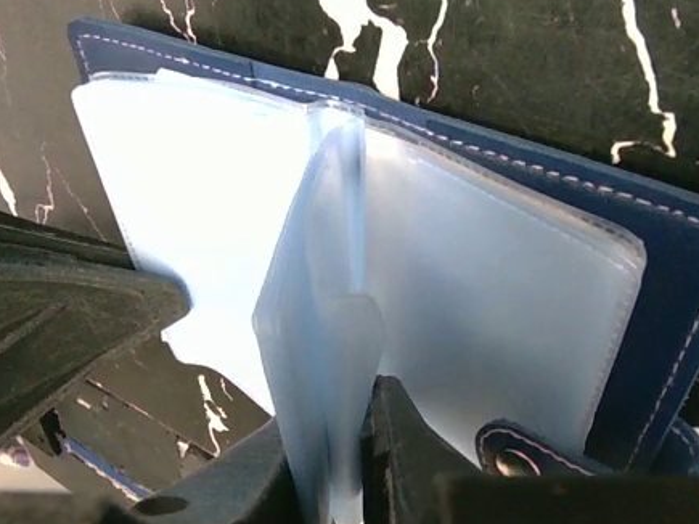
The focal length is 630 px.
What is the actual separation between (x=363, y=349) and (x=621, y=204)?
6.2 centimetres

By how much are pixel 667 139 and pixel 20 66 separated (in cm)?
18.6

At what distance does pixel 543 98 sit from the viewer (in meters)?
0.107

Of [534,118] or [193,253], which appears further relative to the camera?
[193,253]

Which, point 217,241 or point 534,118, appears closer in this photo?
point 534,118

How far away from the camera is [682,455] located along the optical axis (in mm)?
112

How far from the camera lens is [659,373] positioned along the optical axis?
0.355 ft

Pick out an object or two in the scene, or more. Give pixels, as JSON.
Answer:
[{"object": "plastic sleeve", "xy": [323, 293]}]

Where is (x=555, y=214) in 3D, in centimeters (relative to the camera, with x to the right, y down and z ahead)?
(3.5, -0.8, 10.7)

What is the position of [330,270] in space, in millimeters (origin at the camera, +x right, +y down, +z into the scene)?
(-4, 2, 133)

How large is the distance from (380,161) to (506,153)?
25 millimetres

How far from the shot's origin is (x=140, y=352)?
24.4 centimetres

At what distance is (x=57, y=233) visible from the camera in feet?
0.555

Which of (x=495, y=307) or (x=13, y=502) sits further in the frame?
(x=495, y=307)

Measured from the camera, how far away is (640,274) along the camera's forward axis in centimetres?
9.9

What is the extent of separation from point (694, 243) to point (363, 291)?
0.219ft

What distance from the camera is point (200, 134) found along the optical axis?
14.2 cm

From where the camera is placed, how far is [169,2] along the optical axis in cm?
15.0
